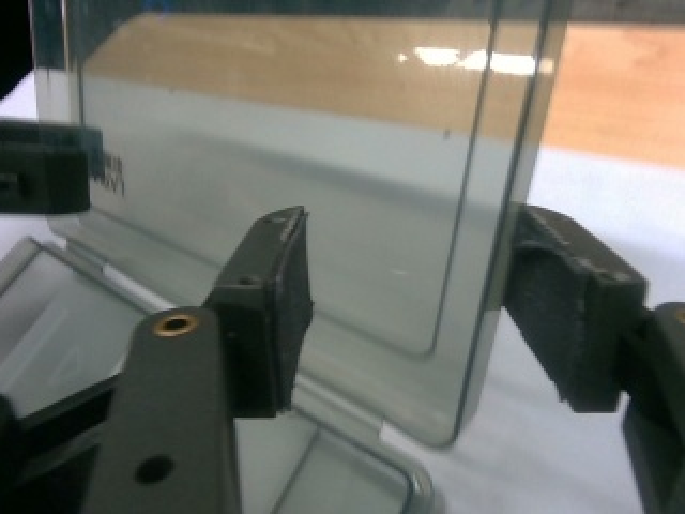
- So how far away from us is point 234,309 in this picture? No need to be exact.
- 3 inches
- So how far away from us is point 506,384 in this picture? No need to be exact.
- 6 inches
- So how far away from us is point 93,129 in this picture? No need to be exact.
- 8 inches
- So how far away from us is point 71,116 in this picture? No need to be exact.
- 8 inches
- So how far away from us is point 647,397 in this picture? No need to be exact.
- 3 inches
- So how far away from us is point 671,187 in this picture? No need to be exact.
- 6 inches
